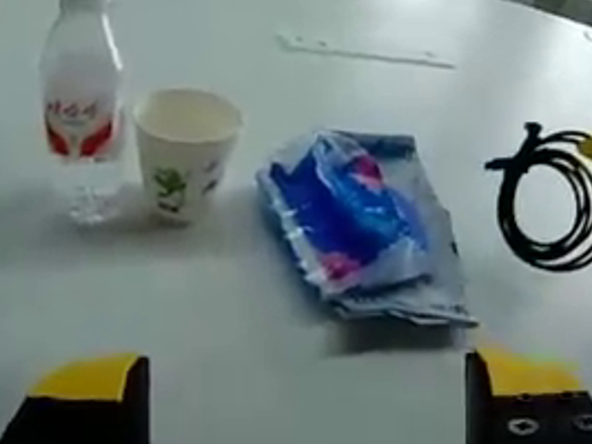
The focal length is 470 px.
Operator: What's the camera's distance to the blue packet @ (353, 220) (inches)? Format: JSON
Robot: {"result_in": 13.0}
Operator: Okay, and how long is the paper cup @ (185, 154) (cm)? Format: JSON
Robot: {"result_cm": 9.0}
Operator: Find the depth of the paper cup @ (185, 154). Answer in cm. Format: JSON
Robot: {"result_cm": 28.8}
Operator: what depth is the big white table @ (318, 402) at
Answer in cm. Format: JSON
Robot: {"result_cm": 24.8}
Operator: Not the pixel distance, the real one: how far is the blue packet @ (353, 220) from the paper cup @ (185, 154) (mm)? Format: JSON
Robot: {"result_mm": 126}
